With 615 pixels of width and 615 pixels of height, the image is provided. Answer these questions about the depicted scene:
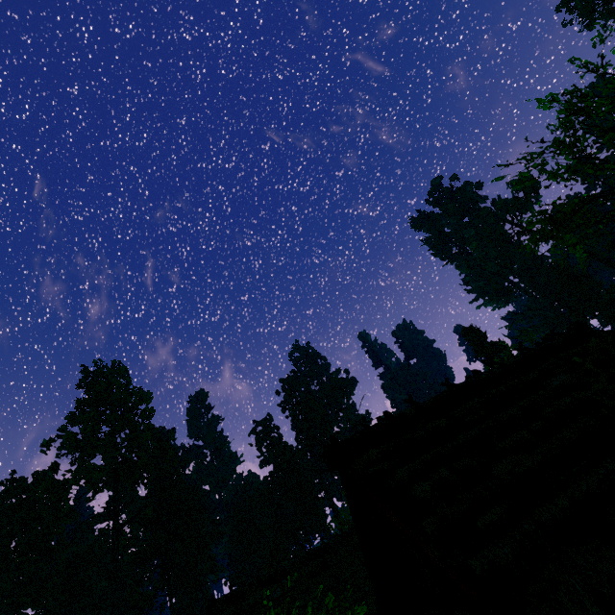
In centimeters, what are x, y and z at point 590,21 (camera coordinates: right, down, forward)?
(4797, -4846, 5212)

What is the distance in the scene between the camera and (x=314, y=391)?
76000 mm

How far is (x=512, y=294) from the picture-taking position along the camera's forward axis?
3000 inches

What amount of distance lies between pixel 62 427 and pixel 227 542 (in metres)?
46.1

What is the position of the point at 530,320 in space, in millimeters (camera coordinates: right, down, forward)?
(56490, 3280, 77750)

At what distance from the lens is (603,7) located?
51000 millimetres

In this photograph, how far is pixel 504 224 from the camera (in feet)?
239

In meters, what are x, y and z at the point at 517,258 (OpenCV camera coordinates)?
(49.33, -11.40, 72.25)

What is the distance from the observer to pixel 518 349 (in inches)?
499

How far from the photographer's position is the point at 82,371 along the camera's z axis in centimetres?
6112

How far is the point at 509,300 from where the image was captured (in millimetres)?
76375

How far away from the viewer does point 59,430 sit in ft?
166

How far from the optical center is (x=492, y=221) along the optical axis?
6612 centimetres

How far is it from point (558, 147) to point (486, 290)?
69.0 m

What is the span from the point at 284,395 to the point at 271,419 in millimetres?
6194
